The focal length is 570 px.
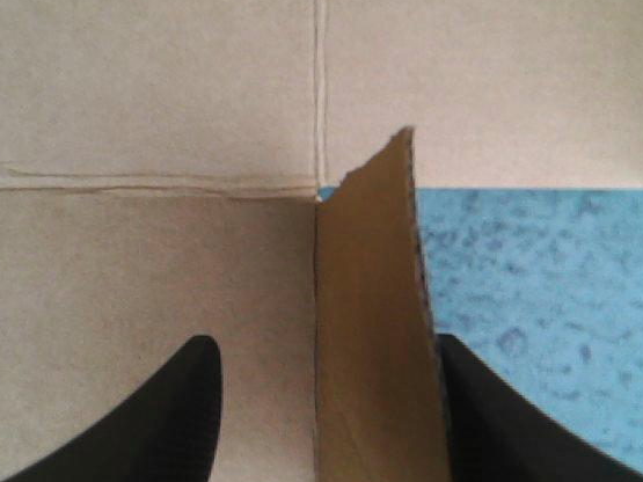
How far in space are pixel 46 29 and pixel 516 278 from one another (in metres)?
0.158

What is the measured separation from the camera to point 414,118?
0.176 m

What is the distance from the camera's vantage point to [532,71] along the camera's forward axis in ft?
0.585

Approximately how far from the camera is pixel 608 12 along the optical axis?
0.588ft

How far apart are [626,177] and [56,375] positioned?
0.184 meters

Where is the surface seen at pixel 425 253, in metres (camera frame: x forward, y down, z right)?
(0.180, 0.004, 0.033)

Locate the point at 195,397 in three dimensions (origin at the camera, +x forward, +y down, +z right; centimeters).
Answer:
(9.9, 2.7, -2.2)

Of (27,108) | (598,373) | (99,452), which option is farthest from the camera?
(598,373)

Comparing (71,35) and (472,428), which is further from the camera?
(71,35)

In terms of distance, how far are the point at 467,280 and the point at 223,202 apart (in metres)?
0.080

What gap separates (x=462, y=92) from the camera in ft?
0.580

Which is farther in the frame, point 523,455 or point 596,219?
point 596,219

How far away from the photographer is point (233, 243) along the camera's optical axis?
172 millimetres

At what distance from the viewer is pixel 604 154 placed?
18.2 cm

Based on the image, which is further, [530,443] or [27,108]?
[27,108]

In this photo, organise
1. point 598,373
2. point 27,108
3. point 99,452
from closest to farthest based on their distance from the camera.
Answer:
point 99,452 < point 27,108 < point 598,373

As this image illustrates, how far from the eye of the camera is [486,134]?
179mm

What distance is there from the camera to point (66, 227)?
0.166m

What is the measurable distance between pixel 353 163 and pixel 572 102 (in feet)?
0.234

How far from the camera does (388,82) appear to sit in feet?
0.571

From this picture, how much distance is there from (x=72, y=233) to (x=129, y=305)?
0.087 feet

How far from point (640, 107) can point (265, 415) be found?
15.1cm

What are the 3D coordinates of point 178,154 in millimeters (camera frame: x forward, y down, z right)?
(168, -26, -42)
